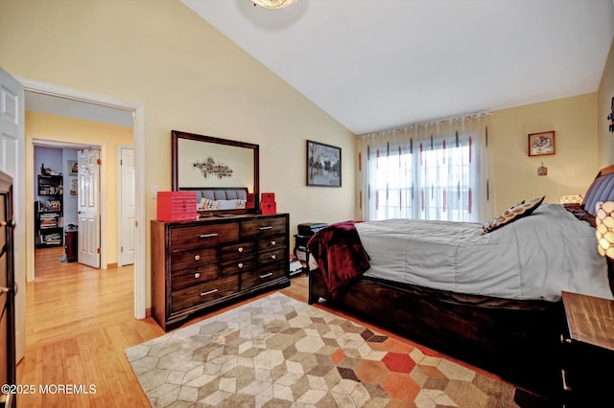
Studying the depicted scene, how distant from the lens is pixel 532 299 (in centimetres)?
154

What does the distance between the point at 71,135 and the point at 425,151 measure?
562cm

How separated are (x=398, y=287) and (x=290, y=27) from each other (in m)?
2.99

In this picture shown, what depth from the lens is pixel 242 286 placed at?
2838 mm

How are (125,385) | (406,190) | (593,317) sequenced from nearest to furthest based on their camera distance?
(593,317) → (125,385) → (406,190)

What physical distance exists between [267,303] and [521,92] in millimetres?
4153

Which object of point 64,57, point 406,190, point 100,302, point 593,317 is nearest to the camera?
point 593,317

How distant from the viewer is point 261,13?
2.88 m

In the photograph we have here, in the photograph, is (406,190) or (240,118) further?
(406,190)

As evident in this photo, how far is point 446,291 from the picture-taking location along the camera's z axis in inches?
73.3

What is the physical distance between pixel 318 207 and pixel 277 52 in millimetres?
2447

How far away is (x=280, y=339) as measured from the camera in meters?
2.08

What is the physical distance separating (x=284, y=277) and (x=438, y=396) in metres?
2.09

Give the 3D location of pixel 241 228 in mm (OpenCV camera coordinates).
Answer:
(-715, 266, 2826)

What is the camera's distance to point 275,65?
3.66 meters

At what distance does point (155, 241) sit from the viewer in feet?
8.18

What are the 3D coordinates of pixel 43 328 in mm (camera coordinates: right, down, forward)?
(-2320, 1103, 2289)

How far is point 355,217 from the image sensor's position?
539 centimetres

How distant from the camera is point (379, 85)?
12.1 ft

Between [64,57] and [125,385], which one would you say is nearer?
[125,385]

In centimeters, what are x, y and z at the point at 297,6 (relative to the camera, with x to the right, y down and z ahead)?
(-10, -208, 273)

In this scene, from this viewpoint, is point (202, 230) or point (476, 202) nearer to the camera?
point (202, 230)

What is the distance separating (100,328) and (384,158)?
15.4 ft
